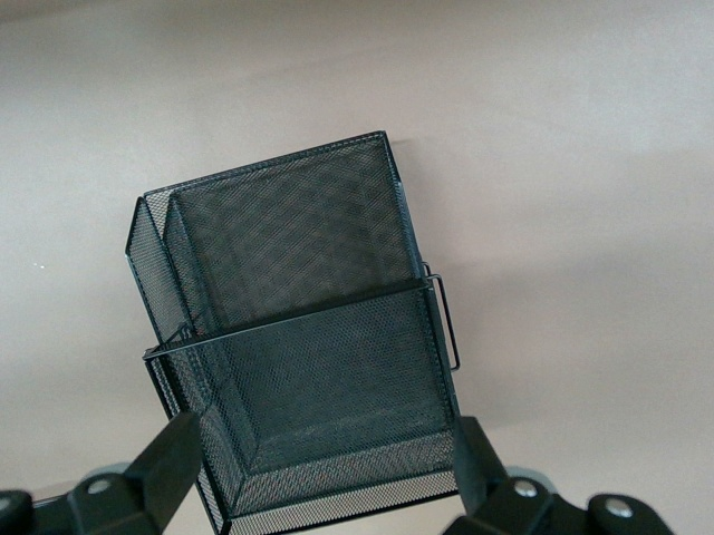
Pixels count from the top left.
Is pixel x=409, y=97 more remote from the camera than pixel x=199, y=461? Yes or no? Yes.
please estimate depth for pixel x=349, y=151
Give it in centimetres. 47.2 centimeters.
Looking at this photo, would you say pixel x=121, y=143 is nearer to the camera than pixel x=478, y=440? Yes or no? No.
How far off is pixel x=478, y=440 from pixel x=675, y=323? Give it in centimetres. 51.6 centimeters.
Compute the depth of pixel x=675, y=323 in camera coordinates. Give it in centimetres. 51.3 centimeters.
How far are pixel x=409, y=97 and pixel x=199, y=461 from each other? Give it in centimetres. 41.7 centimeters.
